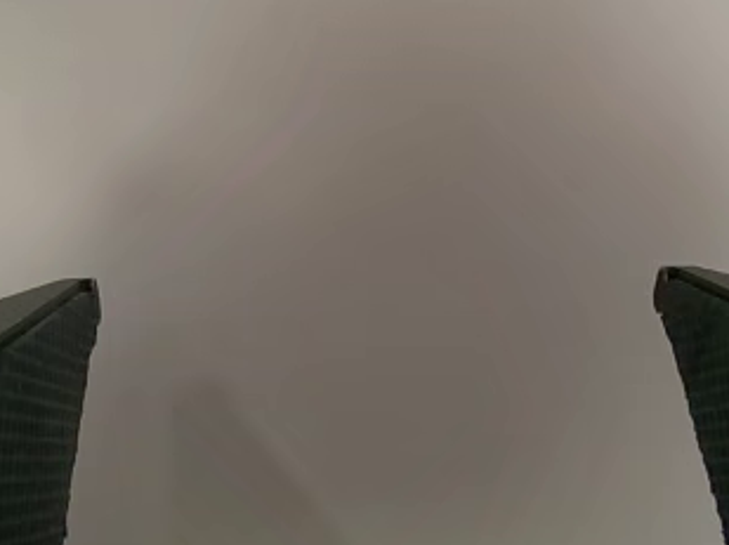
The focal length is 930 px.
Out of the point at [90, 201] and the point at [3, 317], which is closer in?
point at [3, 317]
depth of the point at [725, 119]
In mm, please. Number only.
133
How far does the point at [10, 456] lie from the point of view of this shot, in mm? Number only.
73
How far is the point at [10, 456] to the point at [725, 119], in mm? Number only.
105
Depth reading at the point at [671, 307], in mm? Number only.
104
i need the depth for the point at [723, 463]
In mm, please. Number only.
96
